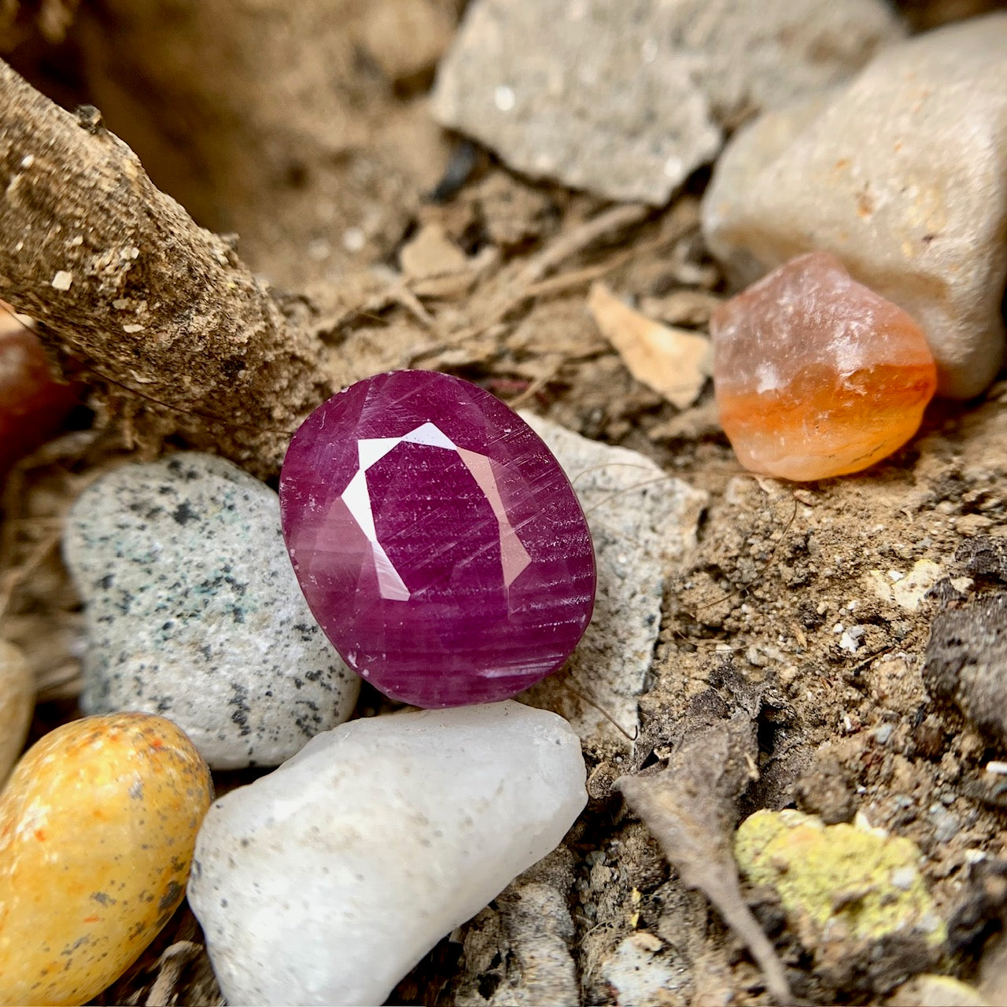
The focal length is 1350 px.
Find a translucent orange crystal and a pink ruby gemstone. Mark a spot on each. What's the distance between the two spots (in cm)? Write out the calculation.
Translucent orange crystal: pixel (817, 373), depth ≈ 5.5 cm
Pink ruby gemstone: pixel (437, 540), depth ≈ 5.1 cm
Offset across the image ≈ 1.7 cm
Depth offset = 5.5 - 5.1 = 0.4 cm
Distance = sqrt(offset across the image^2 + depth offset^2) = sqrt(1.7^2 + 0.4^2) = 1.7 cm
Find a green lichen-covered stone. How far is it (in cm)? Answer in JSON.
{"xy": [838, 877], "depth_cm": 4.8}
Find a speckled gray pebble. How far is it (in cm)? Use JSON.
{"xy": [200, 612], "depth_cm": 5.6}
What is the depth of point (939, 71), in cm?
5.9
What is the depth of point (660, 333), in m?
0.066
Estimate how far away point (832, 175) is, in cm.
6.0
